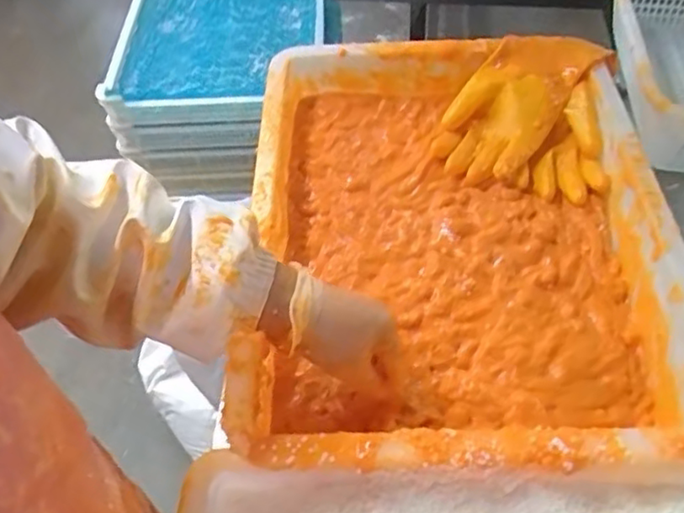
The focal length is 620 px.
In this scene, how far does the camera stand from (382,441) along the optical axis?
43.0 cm

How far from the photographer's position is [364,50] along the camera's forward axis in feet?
2.41

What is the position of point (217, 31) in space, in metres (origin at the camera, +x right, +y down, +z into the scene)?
(-0.265, -0.481, 1.345)

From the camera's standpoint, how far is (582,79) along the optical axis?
2.306 ft

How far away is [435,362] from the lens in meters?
0.54

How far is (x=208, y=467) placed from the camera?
17.52 inches

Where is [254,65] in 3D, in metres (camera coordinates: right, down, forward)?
(-0.170, -0.372, 1.222)

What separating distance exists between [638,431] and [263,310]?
0.27m

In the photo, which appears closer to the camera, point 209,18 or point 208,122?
point 208,122

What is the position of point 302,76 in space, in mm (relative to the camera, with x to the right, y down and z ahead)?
(-48, -220, 764)

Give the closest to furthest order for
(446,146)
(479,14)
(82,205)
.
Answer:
1. (82,205)
2. (446,146)
3. (479,14)

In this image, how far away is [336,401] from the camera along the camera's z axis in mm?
506

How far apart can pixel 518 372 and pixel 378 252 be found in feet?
0.60

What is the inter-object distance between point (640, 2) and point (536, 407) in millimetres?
808

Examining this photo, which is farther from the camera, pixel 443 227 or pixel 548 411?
pixel 443 227

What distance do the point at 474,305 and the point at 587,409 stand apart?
0.430 feet

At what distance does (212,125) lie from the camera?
1119 millimetres

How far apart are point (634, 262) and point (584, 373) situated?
5.04 inches

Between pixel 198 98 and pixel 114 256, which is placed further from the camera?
pixel 198 98

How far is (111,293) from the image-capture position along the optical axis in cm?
39.0

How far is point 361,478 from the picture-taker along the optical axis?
45.7cm

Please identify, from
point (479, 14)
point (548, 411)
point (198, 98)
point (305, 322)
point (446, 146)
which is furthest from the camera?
point (479, 14)

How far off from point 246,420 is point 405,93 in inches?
18.64
